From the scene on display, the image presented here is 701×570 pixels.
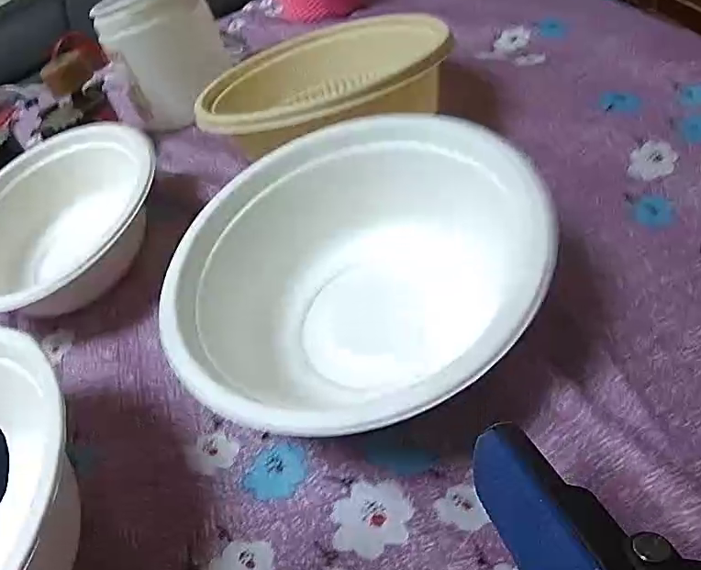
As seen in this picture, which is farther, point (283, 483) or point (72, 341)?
point (72, 341)

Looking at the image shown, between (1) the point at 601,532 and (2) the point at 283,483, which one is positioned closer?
(1) the point at 601,532

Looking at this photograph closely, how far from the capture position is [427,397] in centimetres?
13.8

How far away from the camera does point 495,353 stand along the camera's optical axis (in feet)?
0.455

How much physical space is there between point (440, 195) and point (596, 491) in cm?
11.9

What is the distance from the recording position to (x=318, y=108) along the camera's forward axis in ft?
0.770

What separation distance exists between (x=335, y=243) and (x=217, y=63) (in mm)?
233

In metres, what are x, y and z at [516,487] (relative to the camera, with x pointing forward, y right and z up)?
(0.096, 0.032, -0.037)

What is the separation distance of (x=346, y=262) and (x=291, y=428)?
97 millimetres

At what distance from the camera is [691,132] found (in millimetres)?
240

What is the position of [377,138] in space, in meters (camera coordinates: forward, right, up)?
(0.218, 0.012, 0.058)

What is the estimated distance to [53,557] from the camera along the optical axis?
13.1 centimetres

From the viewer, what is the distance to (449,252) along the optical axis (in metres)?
0.209

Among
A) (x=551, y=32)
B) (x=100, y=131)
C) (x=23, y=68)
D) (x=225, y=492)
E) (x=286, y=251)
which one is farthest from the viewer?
(x=23, y=68)

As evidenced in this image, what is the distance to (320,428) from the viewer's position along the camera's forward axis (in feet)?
0.460

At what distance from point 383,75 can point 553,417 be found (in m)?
0.154

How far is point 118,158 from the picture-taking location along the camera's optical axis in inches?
11.33

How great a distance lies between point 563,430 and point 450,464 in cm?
3.7

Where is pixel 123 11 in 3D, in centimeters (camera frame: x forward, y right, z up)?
(33.2, -15.0, 19.0)

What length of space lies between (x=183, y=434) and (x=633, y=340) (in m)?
0.165

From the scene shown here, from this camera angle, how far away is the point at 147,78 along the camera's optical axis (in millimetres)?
363

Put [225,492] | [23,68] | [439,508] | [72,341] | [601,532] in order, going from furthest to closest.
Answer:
[23,68], [72,341], [225,492], [439,508], [601,532]

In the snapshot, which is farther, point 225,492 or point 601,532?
point 225,492
